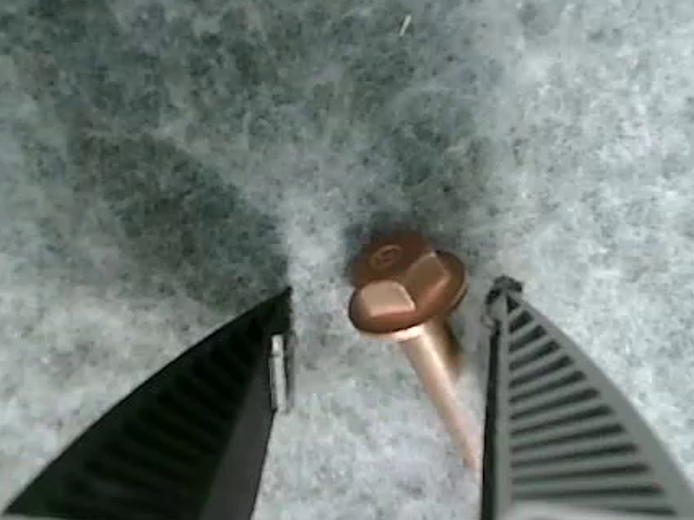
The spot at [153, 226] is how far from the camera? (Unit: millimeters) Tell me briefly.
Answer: Around 119 mm.
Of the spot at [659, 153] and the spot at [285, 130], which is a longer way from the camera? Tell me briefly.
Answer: The spot at [659, 153] is deeper.
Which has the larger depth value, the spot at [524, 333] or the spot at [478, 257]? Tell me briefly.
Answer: The spot at [478, 257] is further away.
